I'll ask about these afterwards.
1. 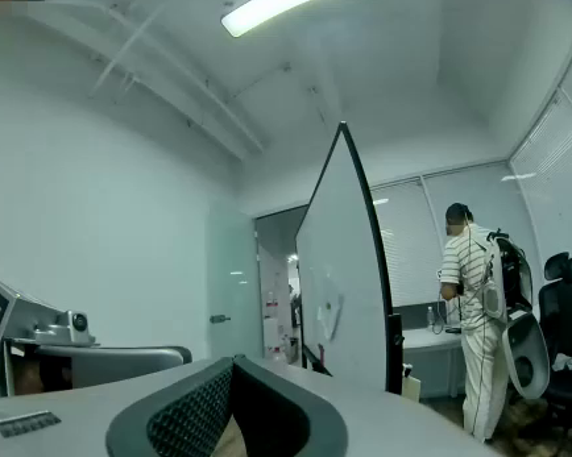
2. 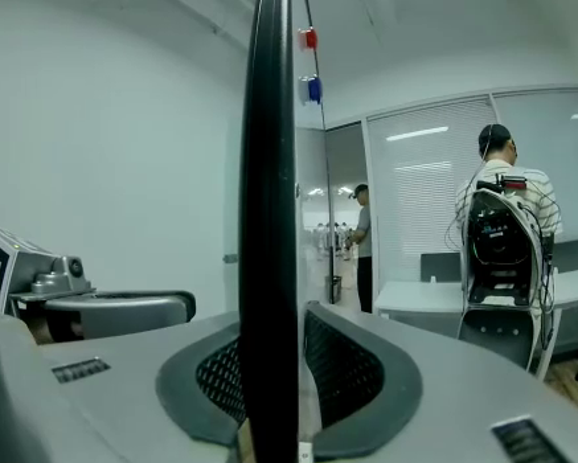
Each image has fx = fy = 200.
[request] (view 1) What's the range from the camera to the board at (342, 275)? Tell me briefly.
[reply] It's roughly 0.71 metres from the lens.
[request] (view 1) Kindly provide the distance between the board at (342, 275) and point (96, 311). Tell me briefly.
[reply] It's about 1.49 metres.
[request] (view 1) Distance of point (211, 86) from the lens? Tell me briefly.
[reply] I'd estimate 2.05 metres.
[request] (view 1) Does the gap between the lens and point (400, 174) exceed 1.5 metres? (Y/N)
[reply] Y.
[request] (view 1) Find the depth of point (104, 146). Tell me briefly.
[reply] The camera is 1.20 metres from point (104, 146).
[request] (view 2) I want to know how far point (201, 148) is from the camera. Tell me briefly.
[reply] Approximately 1.56 metres.
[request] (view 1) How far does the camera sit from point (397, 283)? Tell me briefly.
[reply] The camera is 2.05 metres from point (397, 283).
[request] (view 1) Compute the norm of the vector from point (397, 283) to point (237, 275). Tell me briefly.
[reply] roughly 1.80 metres
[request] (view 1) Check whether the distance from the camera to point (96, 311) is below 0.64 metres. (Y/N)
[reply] N.
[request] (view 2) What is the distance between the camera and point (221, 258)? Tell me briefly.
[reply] Estimated at 1.73 metres.
